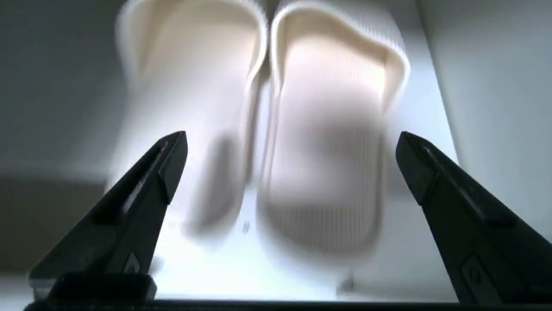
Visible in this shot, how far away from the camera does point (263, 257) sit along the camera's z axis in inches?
14.31

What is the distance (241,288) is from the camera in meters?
0.348

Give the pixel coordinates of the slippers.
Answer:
[327,147]

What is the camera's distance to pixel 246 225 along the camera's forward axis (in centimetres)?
37.9

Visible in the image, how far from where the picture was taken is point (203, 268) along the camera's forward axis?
35.6cm

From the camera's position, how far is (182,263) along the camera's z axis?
0.357 metres

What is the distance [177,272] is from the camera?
35.3 cm
